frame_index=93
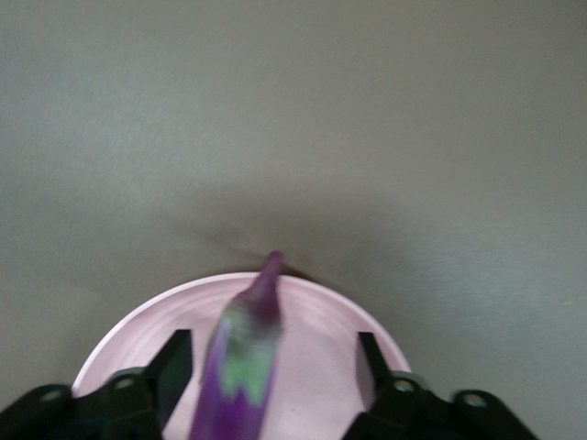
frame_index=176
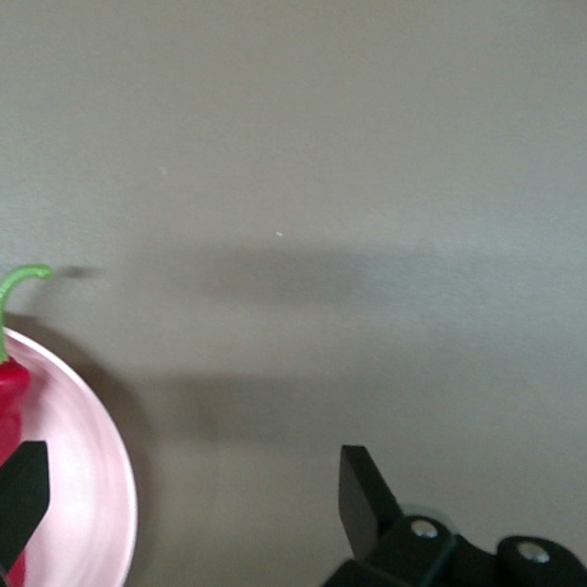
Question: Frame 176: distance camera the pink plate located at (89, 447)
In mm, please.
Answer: 255 mm.

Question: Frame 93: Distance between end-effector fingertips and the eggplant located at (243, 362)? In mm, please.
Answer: The eggplant located at (243, 362) is 14 mm away.

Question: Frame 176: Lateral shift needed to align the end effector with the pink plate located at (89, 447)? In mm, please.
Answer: Maybe 60 mm to the left.

